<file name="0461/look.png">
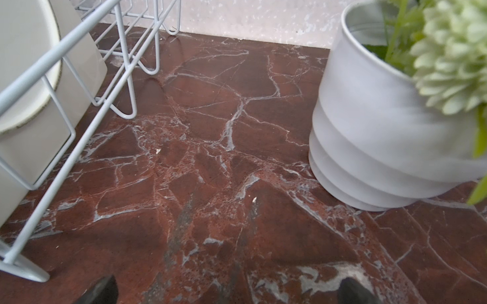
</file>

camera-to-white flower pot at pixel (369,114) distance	0.134 metres
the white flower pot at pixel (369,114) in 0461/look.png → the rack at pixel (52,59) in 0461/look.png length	0.162 metres
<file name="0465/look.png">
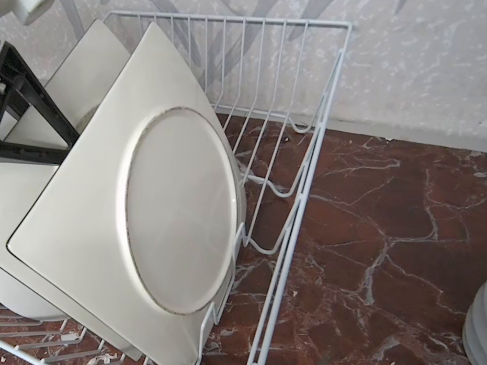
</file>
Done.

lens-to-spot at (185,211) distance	0.285 metres
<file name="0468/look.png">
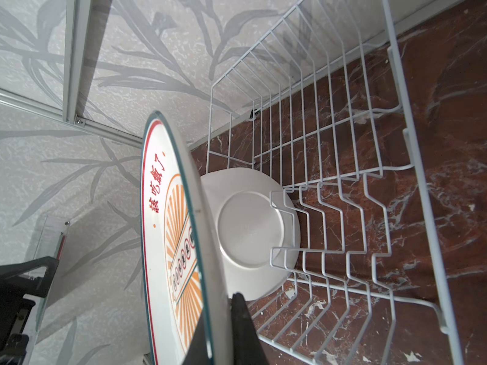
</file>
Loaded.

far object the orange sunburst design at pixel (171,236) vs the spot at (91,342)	The spot at (91,342)
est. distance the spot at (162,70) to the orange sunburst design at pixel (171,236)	0.428 metres
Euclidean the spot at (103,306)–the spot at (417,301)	0.822 metres
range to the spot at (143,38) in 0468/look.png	0.387 metres
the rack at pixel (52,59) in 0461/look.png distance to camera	0.094 metres
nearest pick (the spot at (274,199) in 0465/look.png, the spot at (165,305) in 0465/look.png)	The spot at (165,305) in 0465/look.png
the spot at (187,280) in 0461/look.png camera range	0.148 metres
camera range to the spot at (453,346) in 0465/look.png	0.368 metres
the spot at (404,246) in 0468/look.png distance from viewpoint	0.272 metres
